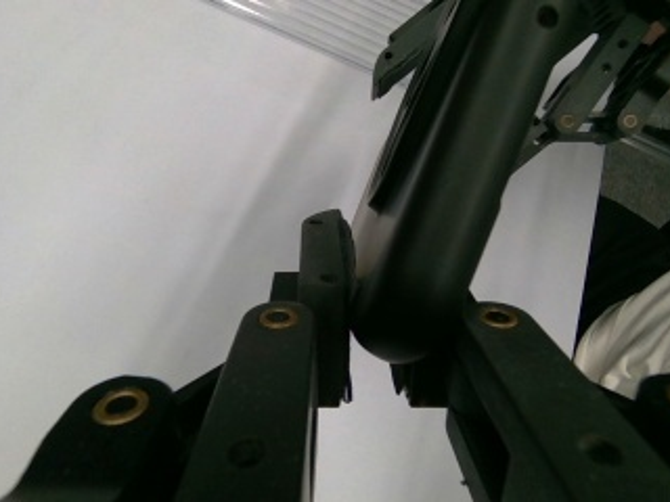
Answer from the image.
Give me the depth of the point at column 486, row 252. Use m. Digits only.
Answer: 0.284
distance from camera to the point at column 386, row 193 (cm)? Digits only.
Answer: 9.3
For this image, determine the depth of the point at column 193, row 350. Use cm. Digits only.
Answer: 23.3
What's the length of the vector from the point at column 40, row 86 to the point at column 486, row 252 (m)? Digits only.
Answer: 0.293
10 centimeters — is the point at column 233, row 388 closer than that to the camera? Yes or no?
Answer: yes
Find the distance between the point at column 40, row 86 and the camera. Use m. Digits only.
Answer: 0.275
